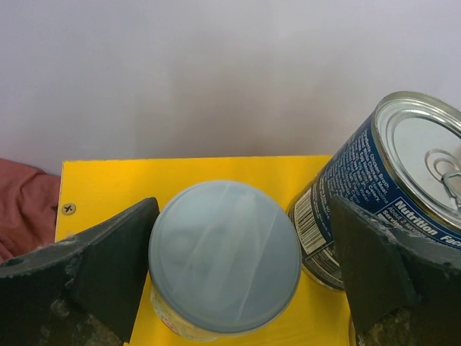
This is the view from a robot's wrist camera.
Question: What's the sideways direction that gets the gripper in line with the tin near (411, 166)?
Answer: Right

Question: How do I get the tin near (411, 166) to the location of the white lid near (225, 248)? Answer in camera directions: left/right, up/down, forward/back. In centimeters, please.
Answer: 8.2 cm to the left, 3.1 cm down, 1.7 cm back

